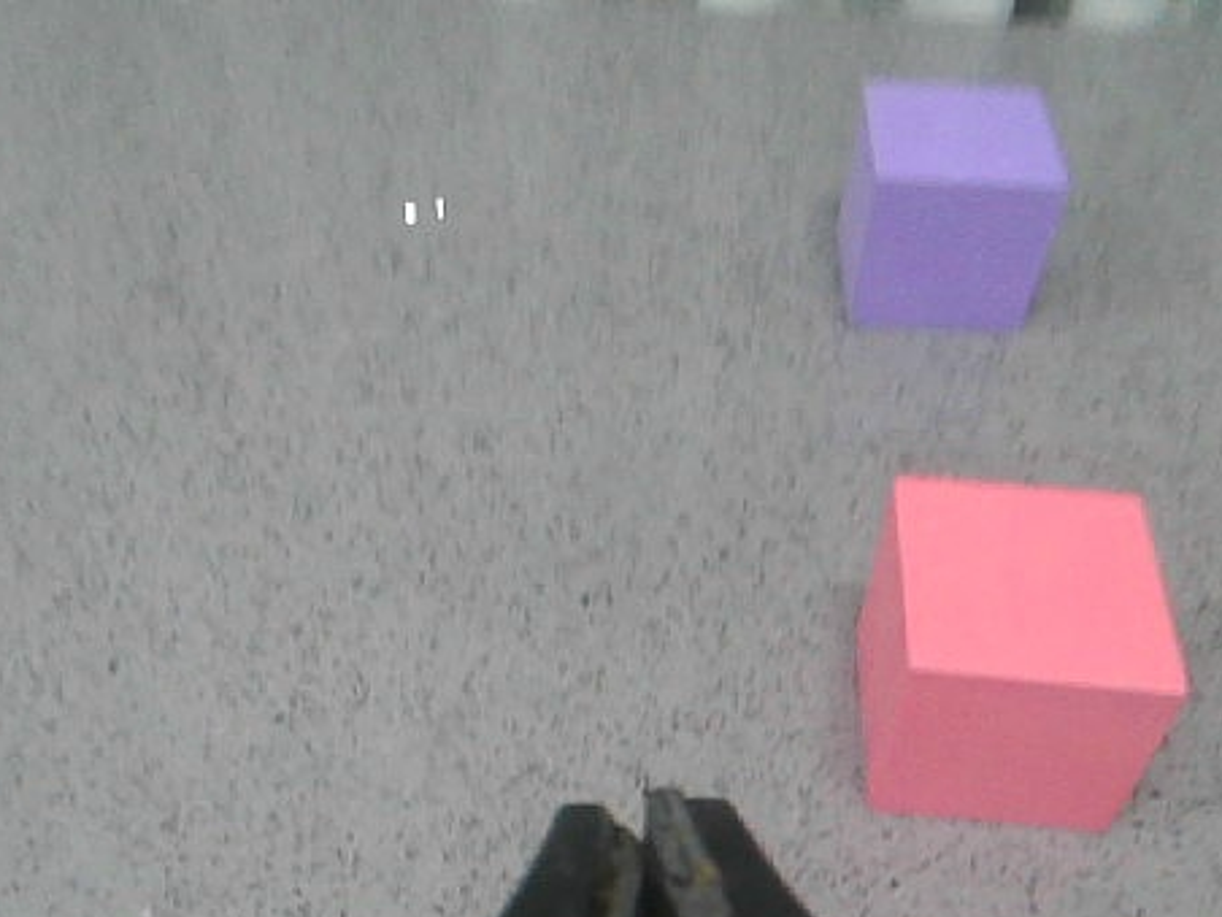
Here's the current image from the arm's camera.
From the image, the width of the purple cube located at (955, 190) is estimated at 7 centimetres.
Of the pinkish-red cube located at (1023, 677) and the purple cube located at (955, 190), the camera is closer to the pinkish-red cube.
